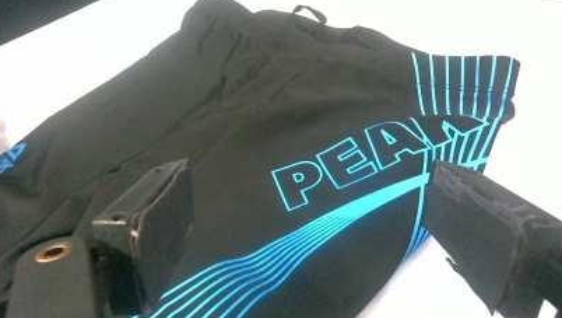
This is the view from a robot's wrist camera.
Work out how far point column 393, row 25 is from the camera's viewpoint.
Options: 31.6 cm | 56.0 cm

31.6 cm

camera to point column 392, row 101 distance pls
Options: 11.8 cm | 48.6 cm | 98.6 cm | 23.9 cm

23.9 cm

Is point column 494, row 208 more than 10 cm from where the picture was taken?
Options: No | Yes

No

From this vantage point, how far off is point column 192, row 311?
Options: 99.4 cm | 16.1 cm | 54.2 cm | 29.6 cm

16.1 cm

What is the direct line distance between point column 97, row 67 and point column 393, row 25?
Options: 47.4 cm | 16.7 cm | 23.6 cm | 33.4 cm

33.4 cm

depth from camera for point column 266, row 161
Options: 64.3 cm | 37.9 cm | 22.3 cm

22.3 cm

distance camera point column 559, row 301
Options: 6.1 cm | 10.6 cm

6.1 cm

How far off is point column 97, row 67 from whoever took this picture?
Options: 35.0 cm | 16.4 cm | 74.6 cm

35.0 cm

